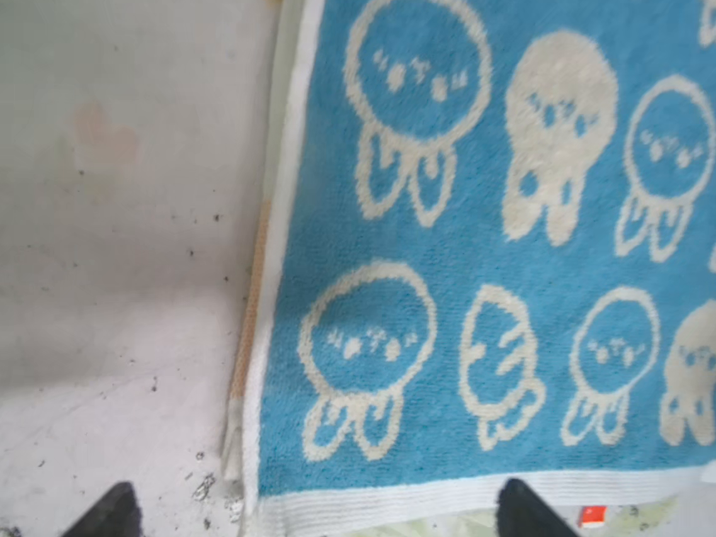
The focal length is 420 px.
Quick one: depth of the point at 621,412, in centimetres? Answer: 20.2 centimetres
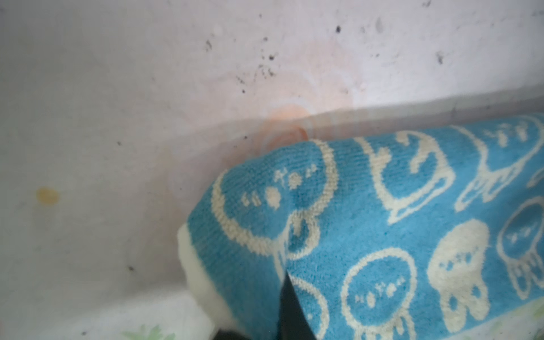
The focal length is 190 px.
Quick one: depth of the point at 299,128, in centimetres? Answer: 8.3 centimetres
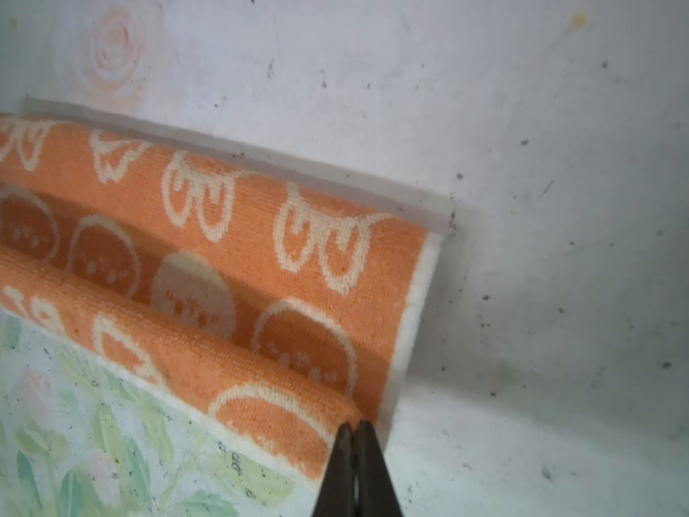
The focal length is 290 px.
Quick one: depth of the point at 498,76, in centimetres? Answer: 10.1 centimetres
